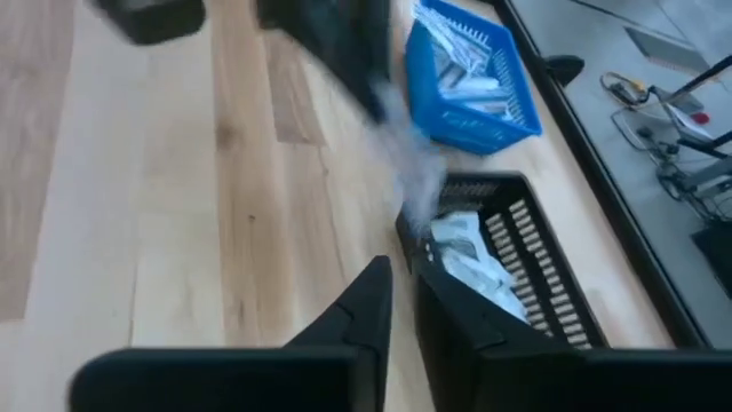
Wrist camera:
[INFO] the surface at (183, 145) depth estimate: 24 cm
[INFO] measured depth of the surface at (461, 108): 30 cm
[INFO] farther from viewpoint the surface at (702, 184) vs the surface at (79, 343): the surface at (702, 184)
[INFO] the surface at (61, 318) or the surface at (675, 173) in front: the surface at (61, 318)
